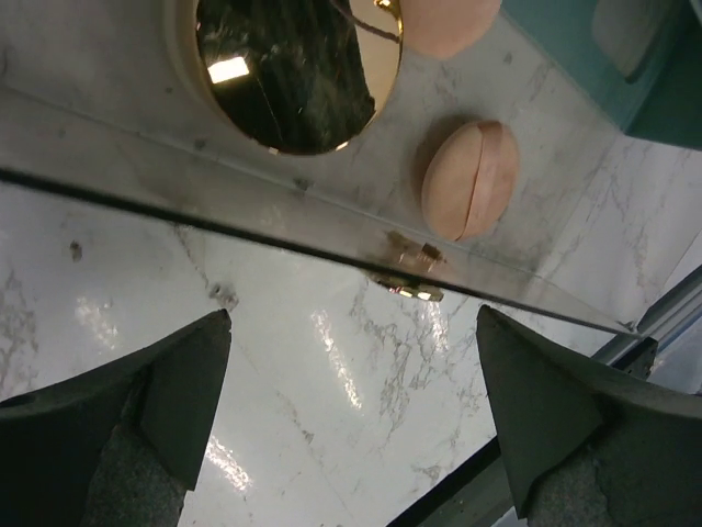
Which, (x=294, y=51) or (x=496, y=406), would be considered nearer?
(x=294, y=51)

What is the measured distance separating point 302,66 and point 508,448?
11.5 cm

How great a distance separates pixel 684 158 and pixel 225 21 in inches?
15.25

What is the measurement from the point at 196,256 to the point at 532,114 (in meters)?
0.187

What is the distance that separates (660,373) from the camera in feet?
1.787

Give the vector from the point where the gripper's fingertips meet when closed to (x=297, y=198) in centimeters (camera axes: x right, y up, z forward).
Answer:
(-2.3, 4.6, 3.0)

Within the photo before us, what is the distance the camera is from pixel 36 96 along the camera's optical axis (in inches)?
4.84

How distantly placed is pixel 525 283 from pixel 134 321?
24.5 centimetres

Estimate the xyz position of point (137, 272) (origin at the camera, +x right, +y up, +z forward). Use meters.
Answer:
(-0.082, -0.003, 0.159)

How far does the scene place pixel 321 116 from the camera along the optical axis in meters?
0.113

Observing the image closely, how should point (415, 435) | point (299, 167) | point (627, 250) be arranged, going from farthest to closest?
point (627, 250)
point (415, 435)
point (299, 167)

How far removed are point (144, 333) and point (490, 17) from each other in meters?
0.185

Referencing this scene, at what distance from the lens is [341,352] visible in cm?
23.3

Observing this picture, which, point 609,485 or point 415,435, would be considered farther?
point 415,435

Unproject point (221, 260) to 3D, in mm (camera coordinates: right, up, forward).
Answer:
(-55, 2, 174)

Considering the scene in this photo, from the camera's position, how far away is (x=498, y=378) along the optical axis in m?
0.126

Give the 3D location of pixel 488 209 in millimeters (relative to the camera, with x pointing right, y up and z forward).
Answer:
(65, 28, 214)

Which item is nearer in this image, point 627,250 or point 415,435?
point 415,435

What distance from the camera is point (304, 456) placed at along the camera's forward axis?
0.255 meters

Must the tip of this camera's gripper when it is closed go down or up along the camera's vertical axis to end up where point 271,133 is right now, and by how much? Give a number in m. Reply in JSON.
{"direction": "up", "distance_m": 0.052}

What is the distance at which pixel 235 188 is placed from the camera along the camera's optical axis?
0.532ft

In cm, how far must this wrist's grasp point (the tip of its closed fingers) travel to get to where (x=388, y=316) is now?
9.4

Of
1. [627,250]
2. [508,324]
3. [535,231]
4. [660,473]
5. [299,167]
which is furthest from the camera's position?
[627,250]

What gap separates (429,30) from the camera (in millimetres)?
159

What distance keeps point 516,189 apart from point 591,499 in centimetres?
20.1

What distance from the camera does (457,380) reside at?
1.012 ft

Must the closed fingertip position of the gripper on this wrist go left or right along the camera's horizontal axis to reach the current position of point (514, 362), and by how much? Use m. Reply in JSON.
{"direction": "right", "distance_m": 0.043}
